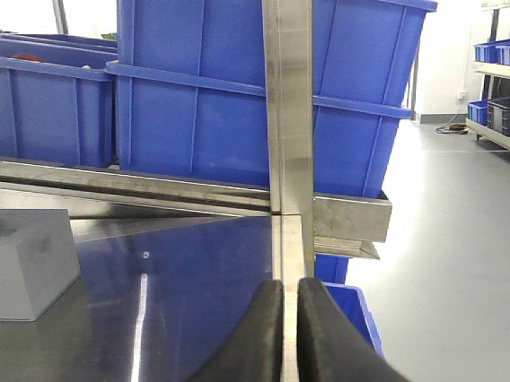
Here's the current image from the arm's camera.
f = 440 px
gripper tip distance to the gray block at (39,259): 395 millimetres
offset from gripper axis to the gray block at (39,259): 236 millimetres left / 139 millimetres down
